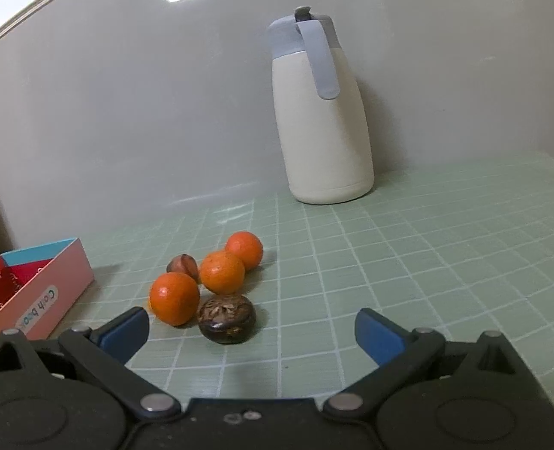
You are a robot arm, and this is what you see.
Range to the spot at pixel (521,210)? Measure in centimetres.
I'd estimate 30 centimetres.
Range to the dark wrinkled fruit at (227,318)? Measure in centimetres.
I'd estimate 21 centimetres.
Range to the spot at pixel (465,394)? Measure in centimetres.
I'd estimate 5 centimetres.
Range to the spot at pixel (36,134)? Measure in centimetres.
I'd estimate 53 centimetres.
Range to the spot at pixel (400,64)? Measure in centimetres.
I'd estimate 47 centimetres.
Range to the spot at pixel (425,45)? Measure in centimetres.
I'd estimate 46 centimetres.
